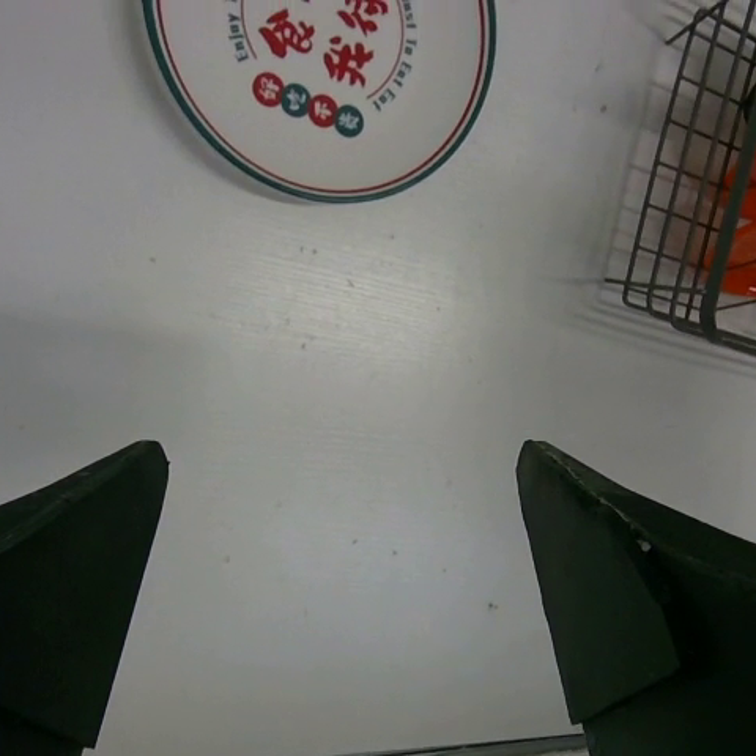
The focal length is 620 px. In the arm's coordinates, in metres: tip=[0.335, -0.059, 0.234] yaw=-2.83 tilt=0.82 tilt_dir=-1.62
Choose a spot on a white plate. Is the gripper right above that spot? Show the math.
White plate: pixel (337, 101)
Spot straight below the gripper: (217, 367)
Gap right in the picture ≈ 0.071 m
Gap up in the picture ≈ 0.153 m
Picture right, in the arm's axes = (cos(yaw), sin(yaw)) = (cos(-2.83), sin(-2.83)) = (-0.952, -0.307)
Picture up, in the arm's axes = (-sin(yaw), cos(yaw)) = (0.307, -0.952)
Move = gap right × picture right + gap up × picture up = 0.071 × (-0.952, -0.307) + 0.153 × (0.307, -0.952) = (-0.021, -0.167) m
Goal = tip + move = (0.335, -0.059) + (-0.021, -0.167) = (0.314, -0.226) m
Length of the move = √((-0.021)² + (-0.167)²) = 0.168 m
Lined up (within 0.02 m)? 0.168 ≥ 0.02, so no
